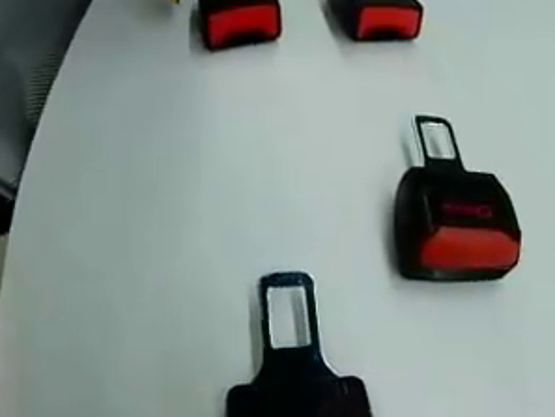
Quick one: depth of pixel (66, 326) in mm? Return JSON.
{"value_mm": 157}
Pixel (152, 414) to pixel (23, 290), how far in mm? Return JSON.
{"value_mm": 93}
How far is pixel (197, 111) to pixel (77, 352) in mm? Return JSON.
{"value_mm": 148}
